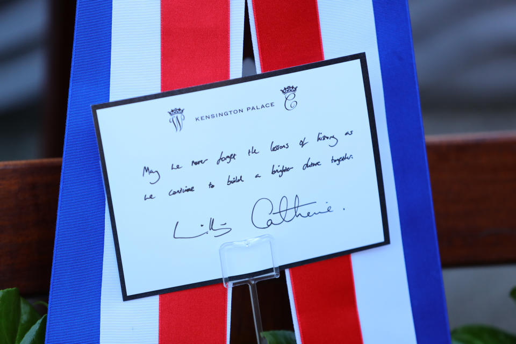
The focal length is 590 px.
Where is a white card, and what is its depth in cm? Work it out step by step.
Position in the image: (242, 173)
Opposite edges: (109, 208), (375, 139)
Size in the image = √((375 − 109)² + (208 − 139)²) = 275 px
Actual size ≈ 16.3 cm
Distance = focal length × actual size / size in the image = 590 × 16.3 / 275 = 35.0 cm
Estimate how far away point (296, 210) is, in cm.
35.6
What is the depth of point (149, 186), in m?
0.341
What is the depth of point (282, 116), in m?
0.351
